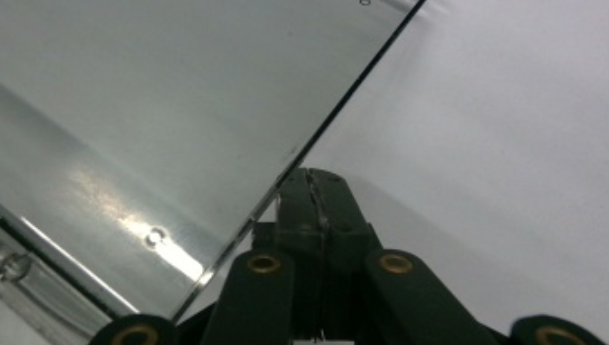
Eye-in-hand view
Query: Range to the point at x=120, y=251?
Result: Around 4.4 inches.
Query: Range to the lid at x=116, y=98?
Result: Around 5.0 inches.
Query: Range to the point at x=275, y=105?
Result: Around 4.9 inches.
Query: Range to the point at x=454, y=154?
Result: Around 4.7 inches.
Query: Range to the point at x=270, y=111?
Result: Around 4.9 inches.
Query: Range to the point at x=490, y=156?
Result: Around 4.7 inches.
